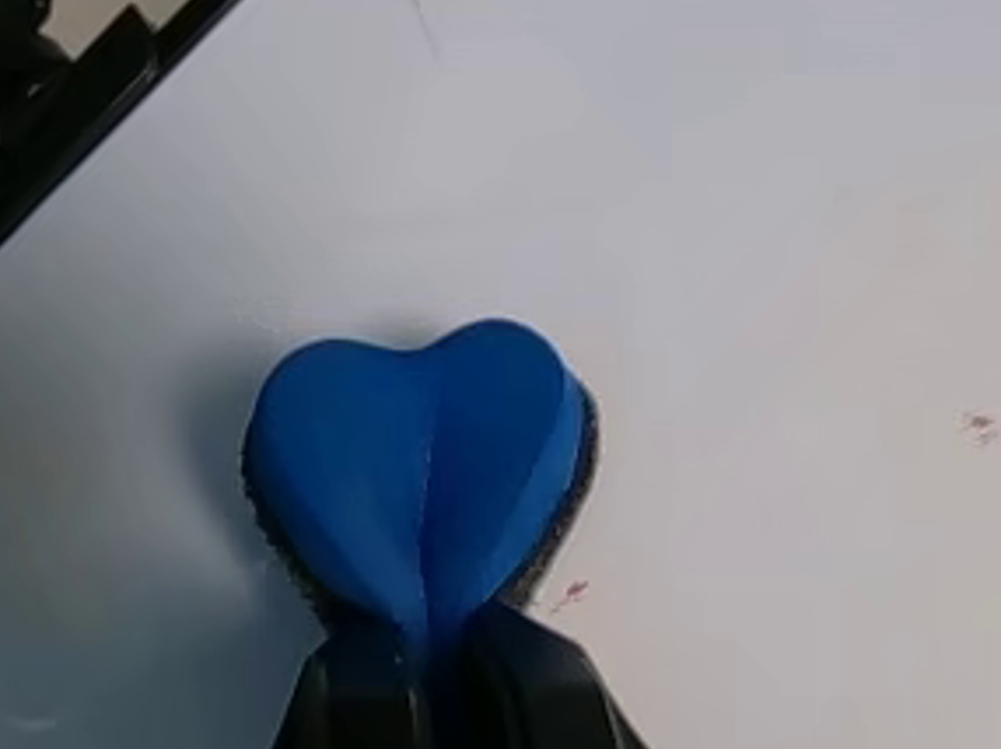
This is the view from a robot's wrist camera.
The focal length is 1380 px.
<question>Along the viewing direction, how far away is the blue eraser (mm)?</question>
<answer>approximately 141 mm</answer>
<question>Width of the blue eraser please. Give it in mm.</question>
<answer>approximately 37 mm</answer>
